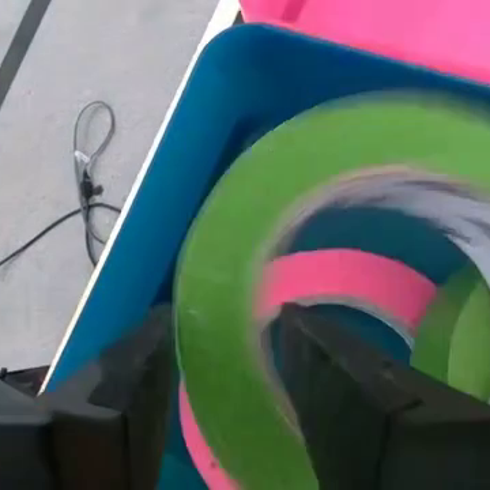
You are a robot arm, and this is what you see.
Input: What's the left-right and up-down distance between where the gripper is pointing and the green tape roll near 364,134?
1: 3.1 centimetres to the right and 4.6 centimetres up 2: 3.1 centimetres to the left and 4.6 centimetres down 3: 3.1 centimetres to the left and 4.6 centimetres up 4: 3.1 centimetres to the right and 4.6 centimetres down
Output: 1
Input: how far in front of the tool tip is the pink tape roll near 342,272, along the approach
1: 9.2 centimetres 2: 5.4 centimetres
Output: 2
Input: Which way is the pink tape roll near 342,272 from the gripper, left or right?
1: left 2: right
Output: 2
